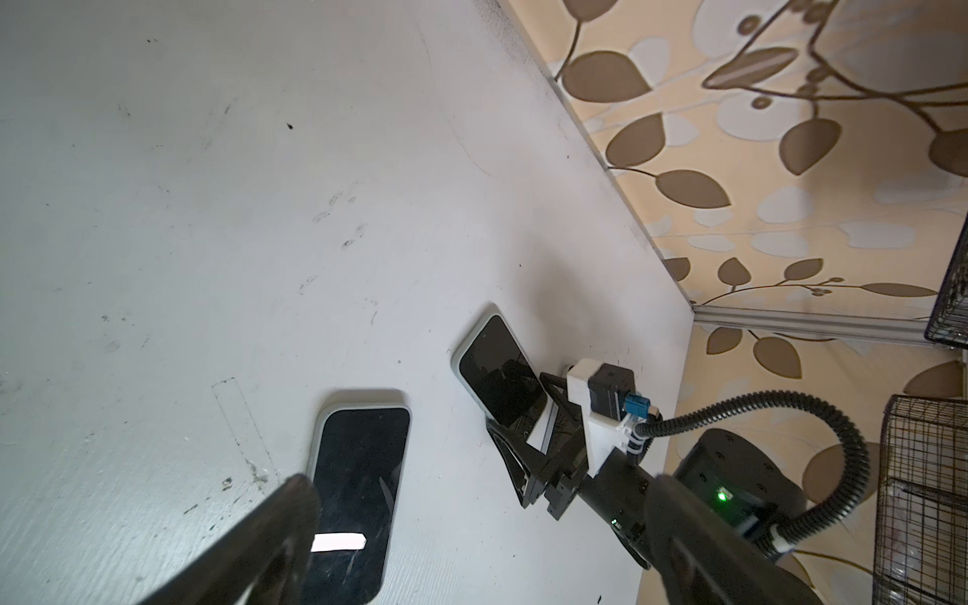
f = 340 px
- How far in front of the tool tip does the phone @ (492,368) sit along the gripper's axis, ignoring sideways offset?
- about 220 millimetres
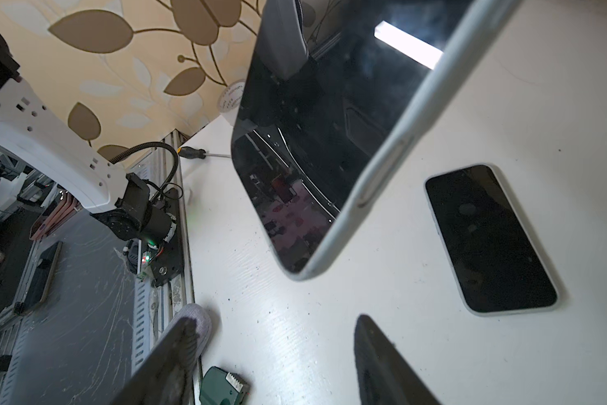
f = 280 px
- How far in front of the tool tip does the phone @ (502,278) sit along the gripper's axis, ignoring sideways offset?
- about 132 millimetres
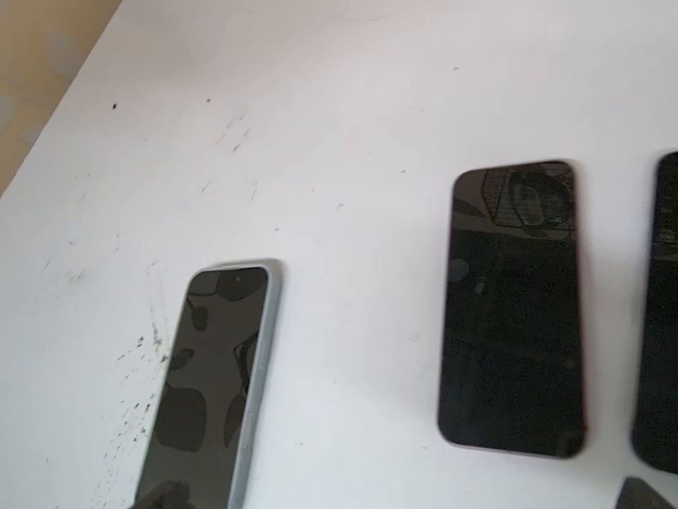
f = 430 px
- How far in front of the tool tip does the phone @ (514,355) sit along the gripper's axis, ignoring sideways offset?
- about 111 millimetres
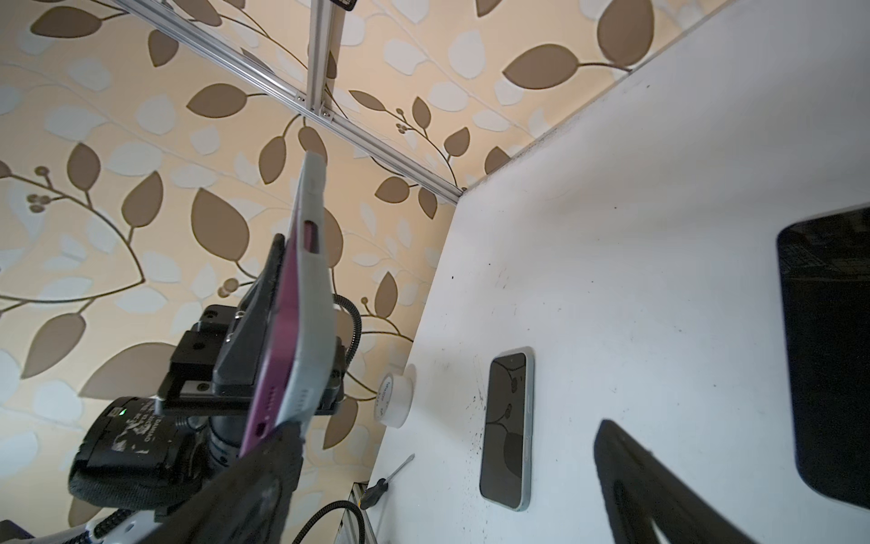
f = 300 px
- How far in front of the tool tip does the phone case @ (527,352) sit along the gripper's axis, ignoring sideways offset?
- about 224 millimetres
